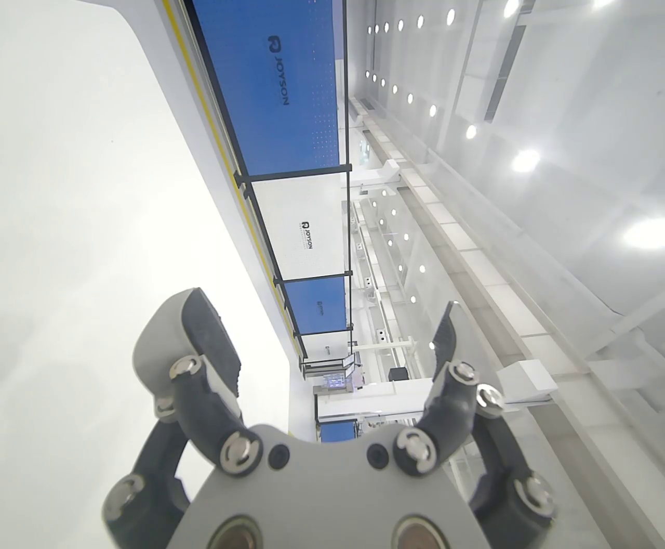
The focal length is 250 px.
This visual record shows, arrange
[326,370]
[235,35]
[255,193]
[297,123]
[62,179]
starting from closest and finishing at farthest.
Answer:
[62,179] → [235,35] → [297,123] → [255,193] → [326,370]

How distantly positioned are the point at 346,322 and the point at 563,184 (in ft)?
9.755

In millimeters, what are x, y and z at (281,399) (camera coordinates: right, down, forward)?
(-164, 382, 829)

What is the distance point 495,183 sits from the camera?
3.193 meters

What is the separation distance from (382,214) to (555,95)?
4.175 m

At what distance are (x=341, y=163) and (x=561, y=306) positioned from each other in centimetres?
286.6

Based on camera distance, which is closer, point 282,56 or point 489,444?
point 489,444

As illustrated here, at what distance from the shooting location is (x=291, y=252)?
279.5 centimetres

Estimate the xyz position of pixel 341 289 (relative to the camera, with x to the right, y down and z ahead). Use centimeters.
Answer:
(18.4, -0.8, 324.9)

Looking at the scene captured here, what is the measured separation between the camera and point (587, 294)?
232.3 centimetres

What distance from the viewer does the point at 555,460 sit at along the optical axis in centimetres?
251.3

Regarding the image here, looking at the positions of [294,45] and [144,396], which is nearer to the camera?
[144,396]

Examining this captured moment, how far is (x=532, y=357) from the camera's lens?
2802 mm

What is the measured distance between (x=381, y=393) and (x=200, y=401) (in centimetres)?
378.8

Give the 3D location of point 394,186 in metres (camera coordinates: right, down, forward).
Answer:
(1.636, -2.547, 5.770)

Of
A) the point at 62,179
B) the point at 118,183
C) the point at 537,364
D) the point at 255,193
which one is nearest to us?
the point at 62,179

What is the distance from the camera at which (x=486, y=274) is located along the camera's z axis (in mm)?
3529

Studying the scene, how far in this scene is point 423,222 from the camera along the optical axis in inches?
206.01

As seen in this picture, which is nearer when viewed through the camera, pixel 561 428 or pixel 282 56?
pixel 282 56

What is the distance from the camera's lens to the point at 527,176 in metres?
2.722

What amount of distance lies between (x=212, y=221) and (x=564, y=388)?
12.050 feet

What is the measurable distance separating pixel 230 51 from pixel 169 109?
1.947m

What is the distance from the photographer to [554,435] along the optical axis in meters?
2.614
